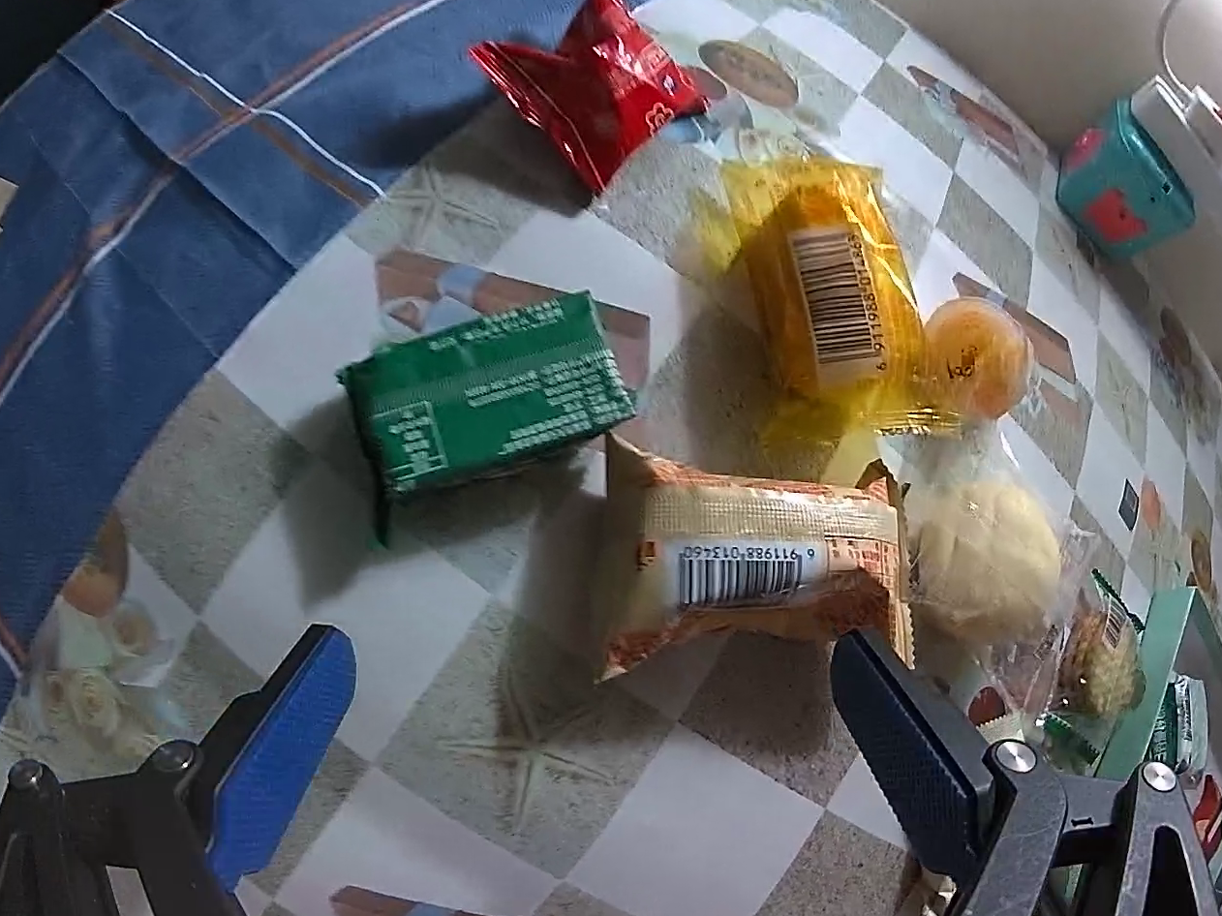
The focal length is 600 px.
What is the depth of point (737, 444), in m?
0.185
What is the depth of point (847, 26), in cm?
26.6
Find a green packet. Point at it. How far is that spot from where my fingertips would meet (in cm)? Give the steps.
Where the fingertips would meet: pixel (587, 620), depth ~ 13.1 cm
Green packet: pixel (471, 400), depth ~ 14.7 cm
Forward = object depth - fingertip depth = 14.7 - 13.1 = 1.6 cm
Right of the fingertips ~ -2.9 cm
Down from the fingertips ~ -5.1 cm
Total distance = sqrt(forward**2 + right**2 + down**2) = sqrt(1.6**2 + (-2.9)**2 + (-5.1)**2) = 6.1 cm
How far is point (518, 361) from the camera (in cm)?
15.1
